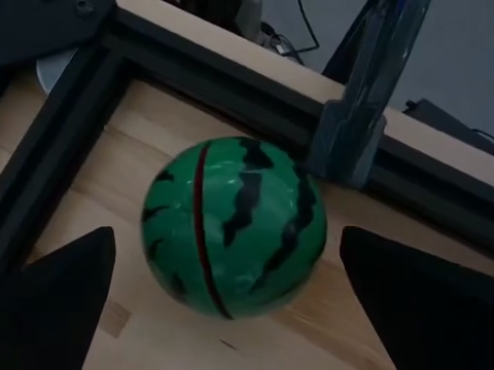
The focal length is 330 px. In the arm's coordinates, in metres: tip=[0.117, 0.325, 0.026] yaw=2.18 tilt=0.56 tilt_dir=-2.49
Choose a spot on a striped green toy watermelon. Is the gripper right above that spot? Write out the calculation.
Striped green toy watermelon: pixel (231, 228)
Going straight down, the gripper lands at: (230, 245)
Error right in the picture ~ -0.001 m
Error up in the picture ~ 0.004 m
Picture right, in the arm's axes = (cos(yaw), sin(yaw)) = (cos(2.18), sin(2.18)) = (-0.572, 0.820)
Picture up, in the arm's axes = (-sin(yaw), cos(yaw)) = (-0.820, -0.572)
Move = error right * picture right + error up * picture up = -0.001 * (-0.572, 0.820) + 0.004 * (-0.820, -0.572) = (-0.003, -0.003) m
New position = tip + move = (0.117, 0.325) + (-0.003, -0.003) = (0.114, 0.322) m
Length of the move = sqrt((-0.003)**2 + (-0.003)**2) = 0.004 m
Lined up (within 0.02 m)? 0.004 < 0.02, so yes
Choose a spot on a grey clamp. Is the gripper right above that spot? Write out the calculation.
Grey clamp: pixel (352, 122)
Going straight down, the gripper lands at: (230, 245)
Error right in the picture ~ 0.047 m
Error up in the picture ~ 0.044 m
Picture right, in the arm's axes = (cos(yaw), sin(yaw)) = (cos(2.18), sin(2.18)) = (-0.572, 0.820)
Picture up, in the arm's axes = (-sin(yaw), cos(yaw)) = (-0.820, -0.572)
Move = error right * picture right + error up * picture up = 0.047 * (-0.572, 0.820) + 0.044 * (-0.820, -0.572) = (-0.063, 0.013) m
New position = tip + move = (0.117, 0.325) + (-0.063, 0.013) = (0.054, 0.338) m
Length of the move = sqrt((-0.063)**2 + 0.013**2) = 0.064 m
Lined up (within 0.02 m)? 0.064 >= 0.02, so no
